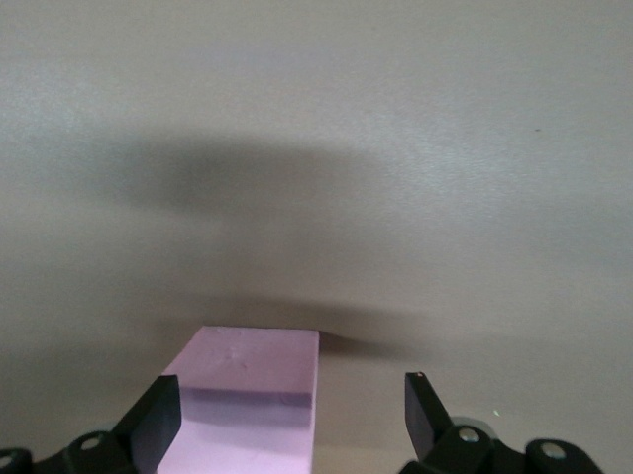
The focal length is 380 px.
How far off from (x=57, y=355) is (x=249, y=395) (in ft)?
0.437

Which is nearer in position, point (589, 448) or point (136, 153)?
point (136, 153)

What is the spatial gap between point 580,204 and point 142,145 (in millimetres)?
220

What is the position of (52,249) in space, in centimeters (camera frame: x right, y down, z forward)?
(-13.9, 0.7, 20.0)

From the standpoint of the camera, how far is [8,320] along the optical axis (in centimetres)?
20.8

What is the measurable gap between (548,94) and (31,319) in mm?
290

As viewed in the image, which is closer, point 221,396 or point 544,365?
point 221,396

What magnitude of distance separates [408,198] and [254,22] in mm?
111

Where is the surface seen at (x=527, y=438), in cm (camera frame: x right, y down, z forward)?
(11.9, 11.4, 21.2)

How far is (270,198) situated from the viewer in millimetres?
193

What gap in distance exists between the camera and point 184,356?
0.174 meters

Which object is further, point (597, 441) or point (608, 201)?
point (597, 441)

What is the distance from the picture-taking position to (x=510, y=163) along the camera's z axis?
7.33 inches

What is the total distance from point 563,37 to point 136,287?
0.243 m

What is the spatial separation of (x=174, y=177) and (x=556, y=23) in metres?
0.194

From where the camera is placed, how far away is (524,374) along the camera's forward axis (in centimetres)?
20.5

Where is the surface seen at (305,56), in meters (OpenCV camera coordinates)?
(-0.005, -0.085, 0.180)

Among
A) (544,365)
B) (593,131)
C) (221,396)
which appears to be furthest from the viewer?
(544,365)

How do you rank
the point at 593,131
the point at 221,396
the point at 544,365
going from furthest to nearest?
the point at 544,365
the point at 593,131
the point at 221,396

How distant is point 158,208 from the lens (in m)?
0.195

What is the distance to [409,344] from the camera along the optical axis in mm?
204

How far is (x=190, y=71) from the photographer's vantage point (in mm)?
183

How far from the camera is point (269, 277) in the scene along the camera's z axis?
0.200 metres
